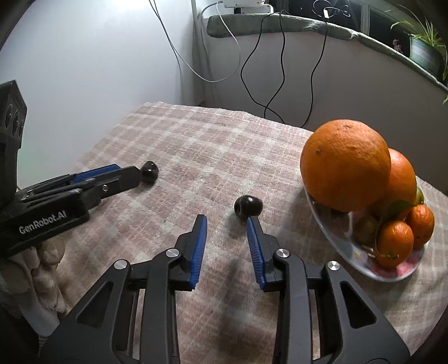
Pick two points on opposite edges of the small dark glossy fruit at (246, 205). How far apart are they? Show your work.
Actual size ≈ 2.4 cm
Opposite edges: (234, 210), (262, 201)
Size in the image = √((262 − 234)² + (210 − 201)²) = 29 px
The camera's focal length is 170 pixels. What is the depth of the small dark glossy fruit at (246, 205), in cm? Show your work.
Distance from the camera = focal length × actual size / size in the image = 170 × 2.4 / 29 = 14.1 cm
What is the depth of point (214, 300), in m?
0.104
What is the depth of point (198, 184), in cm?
18.0
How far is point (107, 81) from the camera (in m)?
0.257
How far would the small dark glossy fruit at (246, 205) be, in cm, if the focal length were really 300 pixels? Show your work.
Distance from the camera = focal length × actual size / size in the image = 300 × 2.4 / 29 = 24.8 cm
